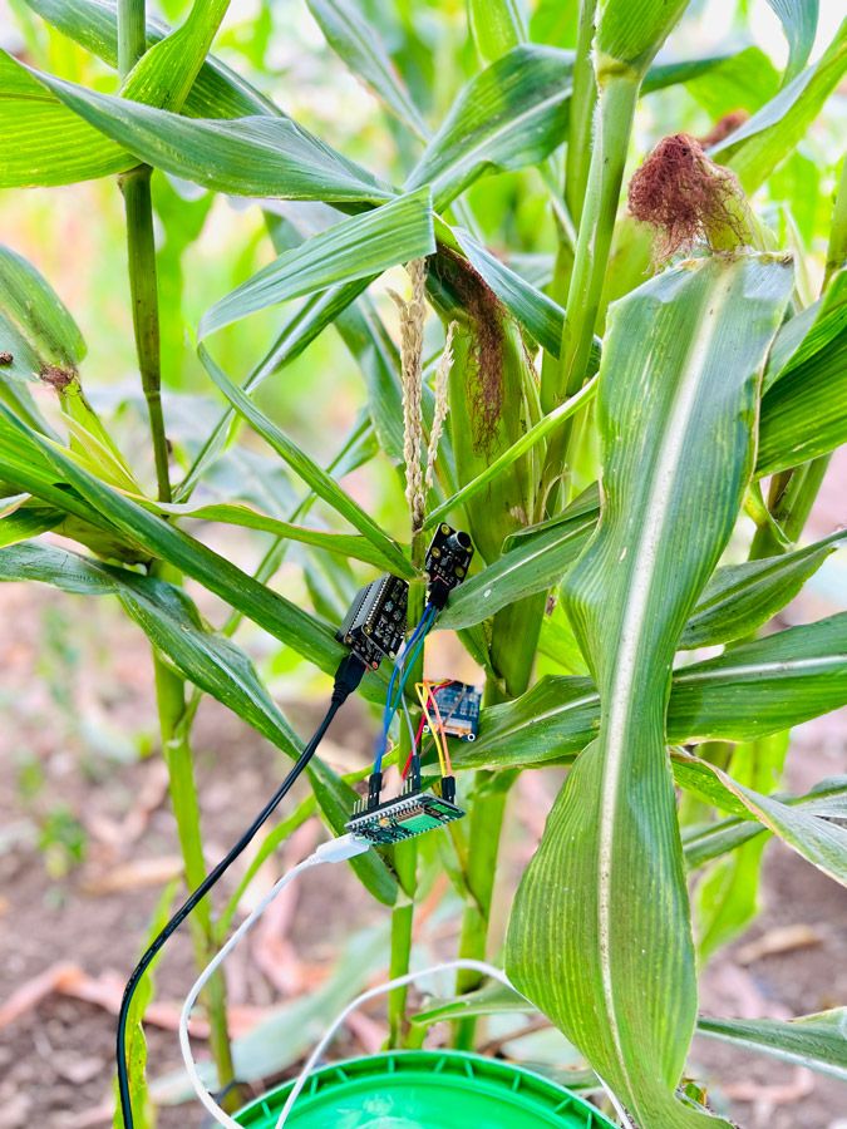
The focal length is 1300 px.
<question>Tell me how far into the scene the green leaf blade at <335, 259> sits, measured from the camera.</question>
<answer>53.7cm, roughly.</answer>
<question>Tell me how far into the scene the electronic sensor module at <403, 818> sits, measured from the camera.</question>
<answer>57.2cm, roughly.</answer>
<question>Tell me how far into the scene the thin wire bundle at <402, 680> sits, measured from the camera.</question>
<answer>60.5cm, roughly.</answer>
